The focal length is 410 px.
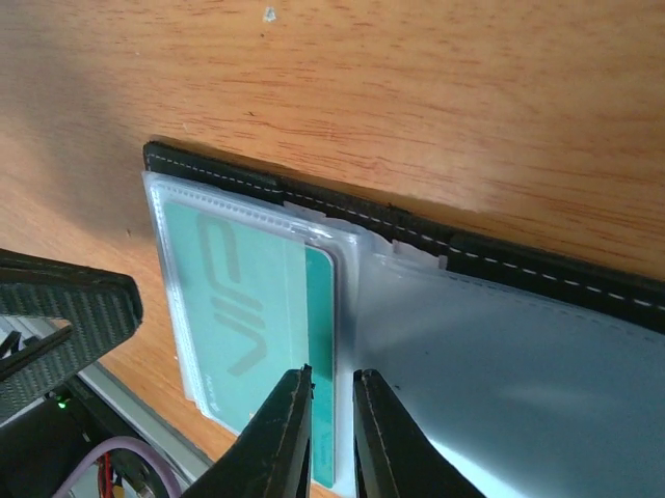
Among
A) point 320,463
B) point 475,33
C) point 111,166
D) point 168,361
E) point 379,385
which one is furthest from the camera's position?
point 168,361

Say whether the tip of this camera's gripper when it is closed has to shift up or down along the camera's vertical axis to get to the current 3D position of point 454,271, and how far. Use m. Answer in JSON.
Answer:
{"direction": "up", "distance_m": 0.029}

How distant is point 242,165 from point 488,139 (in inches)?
2.41

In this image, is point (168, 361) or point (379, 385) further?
point (168, 361)

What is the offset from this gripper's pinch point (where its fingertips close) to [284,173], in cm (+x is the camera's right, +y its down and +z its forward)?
(-1.1, -5.1, 0.1)

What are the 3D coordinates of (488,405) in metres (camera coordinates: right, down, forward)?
(0.029, 0.029, 0.075)

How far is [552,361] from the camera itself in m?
0.064

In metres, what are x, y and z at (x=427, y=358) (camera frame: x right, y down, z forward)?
(0.019, 0.022, 0.079)

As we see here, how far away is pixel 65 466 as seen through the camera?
286 millimetres

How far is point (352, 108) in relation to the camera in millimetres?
78

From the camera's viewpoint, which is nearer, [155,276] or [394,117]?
[394,117]

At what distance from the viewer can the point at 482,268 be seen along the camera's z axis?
69 millimetres

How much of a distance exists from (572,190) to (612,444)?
0.131 ft

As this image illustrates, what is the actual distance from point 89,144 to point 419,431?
0.152 m

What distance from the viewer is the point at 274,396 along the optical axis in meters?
0.077

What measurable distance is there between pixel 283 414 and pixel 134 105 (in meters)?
0.103

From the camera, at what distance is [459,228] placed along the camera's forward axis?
74 mm

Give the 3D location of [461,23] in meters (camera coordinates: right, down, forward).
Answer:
(0.020, -0.033, 0.061)

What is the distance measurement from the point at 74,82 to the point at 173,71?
0.060m

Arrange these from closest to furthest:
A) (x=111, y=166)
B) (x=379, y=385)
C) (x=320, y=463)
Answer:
(x=379, y=385), (x=320, y=463), (x=111, y=166)

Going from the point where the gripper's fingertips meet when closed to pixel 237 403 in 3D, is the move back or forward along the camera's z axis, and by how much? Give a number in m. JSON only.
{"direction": "forward", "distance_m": 0.038}

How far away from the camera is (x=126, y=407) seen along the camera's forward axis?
27.4 centimetres

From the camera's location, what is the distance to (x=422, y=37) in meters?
0.065

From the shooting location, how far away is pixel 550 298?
6.4 cm

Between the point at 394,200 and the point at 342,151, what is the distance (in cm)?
1.5

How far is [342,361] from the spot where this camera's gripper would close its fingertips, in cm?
0.7
